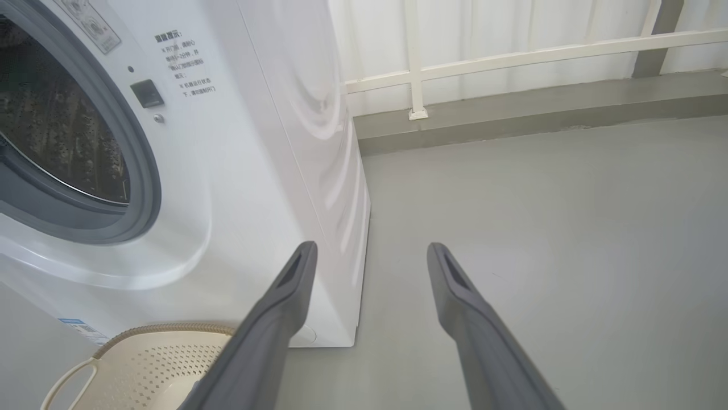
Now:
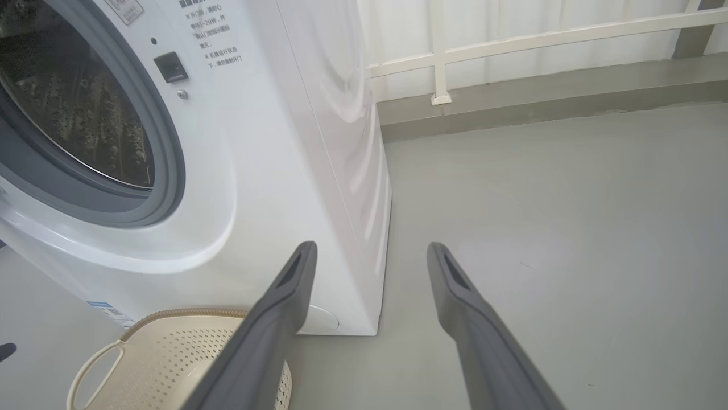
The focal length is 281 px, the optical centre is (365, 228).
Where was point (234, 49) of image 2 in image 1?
[208, 80]
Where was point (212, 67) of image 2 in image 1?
[187, 96]
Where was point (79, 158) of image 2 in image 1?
[53, 174]
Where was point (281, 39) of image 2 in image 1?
[254, 69]
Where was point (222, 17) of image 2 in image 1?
[195, 51]
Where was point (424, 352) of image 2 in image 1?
[399, 361]
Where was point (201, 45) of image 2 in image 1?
[176, 76]
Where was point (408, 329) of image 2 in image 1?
[385, 339]
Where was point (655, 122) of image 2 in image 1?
[616, 137]
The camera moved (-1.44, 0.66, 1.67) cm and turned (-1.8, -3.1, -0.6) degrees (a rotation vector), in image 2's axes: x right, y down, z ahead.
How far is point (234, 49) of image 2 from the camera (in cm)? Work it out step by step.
Same point in image 1: (208, 80)
Lens distortion: small
Corrected for the turn = (208, 80) rotated by (1.8, 3.1, 0.6) degrees = (226, 71)
Shift in y = 71 - 49 = 22 px
Pixels from centre = 71 - 228 = -157 px
Depth = (focal length * move down - pixels from centre * move ahead) / shift = (281 * 0.66 - (-157) * 1.67) / 22 = (185.46 - (-262.19)) / 22 = 447.65 / 22 = 20.3 cm
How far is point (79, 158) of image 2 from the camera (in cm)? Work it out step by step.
Same point in image 1: (53, 174)
Lens distortion: too large to triangulate
Depth by eye ≈ 43.9 cm
